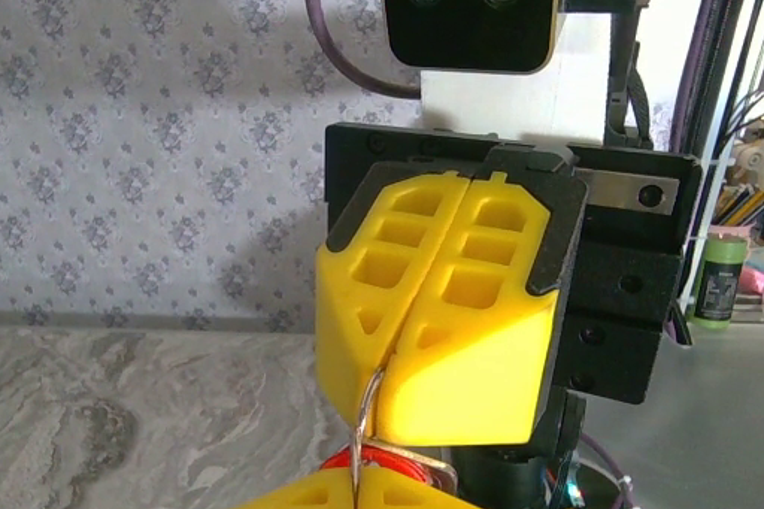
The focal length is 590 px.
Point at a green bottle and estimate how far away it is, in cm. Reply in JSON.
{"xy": [714, 276], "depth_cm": 68.1}
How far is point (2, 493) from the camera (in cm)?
49.2
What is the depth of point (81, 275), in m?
0.790
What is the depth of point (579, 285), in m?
0.159
